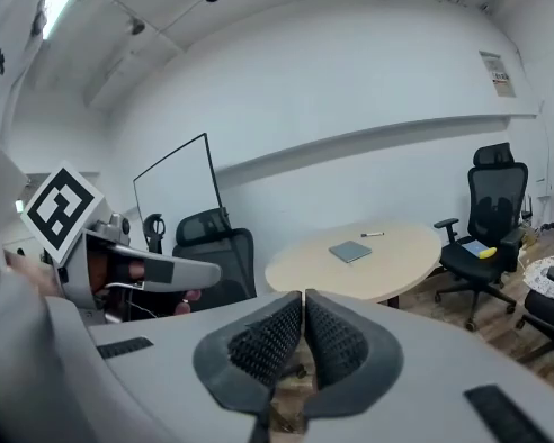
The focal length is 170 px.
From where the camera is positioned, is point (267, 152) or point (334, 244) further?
point (267, 152)

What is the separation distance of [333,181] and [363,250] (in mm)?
764

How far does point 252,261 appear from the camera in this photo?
0.969m

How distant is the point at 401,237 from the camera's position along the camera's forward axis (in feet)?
2.675

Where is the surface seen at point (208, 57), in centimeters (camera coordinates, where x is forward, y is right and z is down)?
(130.5, -79.1, -168.4)

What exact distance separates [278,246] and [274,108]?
1266mm

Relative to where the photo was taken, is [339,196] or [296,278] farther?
[339,196]

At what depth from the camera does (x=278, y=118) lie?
4.170 ft

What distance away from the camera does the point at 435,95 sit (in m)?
0.836

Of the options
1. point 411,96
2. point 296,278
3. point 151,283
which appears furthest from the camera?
point 411,96

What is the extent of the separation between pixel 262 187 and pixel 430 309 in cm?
189.3

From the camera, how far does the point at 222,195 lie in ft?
5.652

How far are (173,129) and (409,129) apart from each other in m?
2.351

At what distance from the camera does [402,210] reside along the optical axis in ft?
4.190

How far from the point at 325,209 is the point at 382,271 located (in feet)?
3.006

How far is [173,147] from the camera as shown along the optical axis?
162.6 cm

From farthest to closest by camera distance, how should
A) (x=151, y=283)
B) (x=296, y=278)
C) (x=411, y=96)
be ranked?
(x=411, y=96)
(x=296, y=278)
(x=151, y=283)

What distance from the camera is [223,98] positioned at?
1361mm

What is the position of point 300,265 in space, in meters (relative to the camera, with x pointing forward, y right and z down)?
(0.917, 0.122, 0.244)

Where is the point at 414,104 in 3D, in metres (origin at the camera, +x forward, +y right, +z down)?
(0.922, 1.105, -0.956)

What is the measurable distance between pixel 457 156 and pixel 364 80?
1.150 metres

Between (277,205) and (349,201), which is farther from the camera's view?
(277,205)

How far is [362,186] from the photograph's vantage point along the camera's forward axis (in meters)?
1.337
